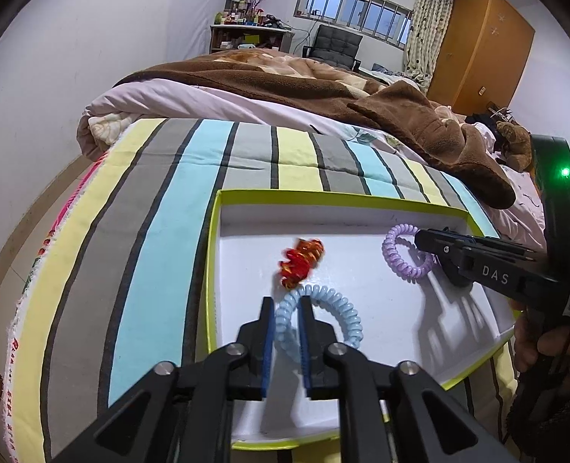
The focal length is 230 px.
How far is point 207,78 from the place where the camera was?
1.532 feet

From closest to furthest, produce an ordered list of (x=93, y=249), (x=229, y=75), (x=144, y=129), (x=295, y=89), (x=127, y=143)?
(x=93, y=249), (x=127, y=143), (x=144, y=129), (x=229, y=75), (x=295, y=89)

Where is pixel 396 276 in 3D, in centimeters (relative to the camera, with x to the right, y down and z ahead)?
(9.1, 3.6, 17.3)

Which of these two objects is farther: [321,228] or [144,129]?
[144,129]

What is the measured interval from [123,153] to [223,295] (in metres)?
0.209

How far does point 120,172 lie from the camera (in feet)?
0.628

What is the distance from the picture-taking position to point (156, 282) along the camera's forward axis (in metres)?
0.133

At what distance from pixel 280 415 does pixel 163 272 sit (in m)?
0.114

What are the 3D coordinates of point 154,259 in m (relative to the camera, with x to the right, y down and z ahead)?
(-0.091, 0.018, 0.144)

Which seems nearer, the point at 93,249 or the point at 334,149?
the point at 93,249

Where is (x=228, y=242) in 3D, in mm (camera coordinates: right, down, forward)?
(-41, 8, 165)

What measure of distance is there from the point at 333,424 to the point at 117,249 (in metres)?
0.183

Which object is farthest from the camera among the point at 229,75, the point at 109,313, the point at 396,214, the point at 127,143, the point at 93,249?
the point at 229,75

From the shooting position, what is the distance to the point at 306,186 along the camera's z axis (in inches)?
8.82

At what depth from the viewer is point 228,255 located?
0.518ft

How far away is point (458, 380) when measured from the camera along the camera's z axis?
0.091 meters

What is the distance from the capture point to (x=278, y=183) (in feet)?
0.724

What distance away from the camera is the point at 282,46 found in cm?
175.5

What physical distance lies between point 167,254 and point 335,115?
534 mm

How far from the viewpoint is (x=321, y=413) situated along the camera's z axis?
3.90 inches

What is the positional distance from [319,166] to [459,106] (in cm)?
200.0

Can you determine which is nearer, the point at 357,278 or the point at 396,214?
the point at 357,278

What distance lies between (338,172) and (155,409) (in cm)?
25.8
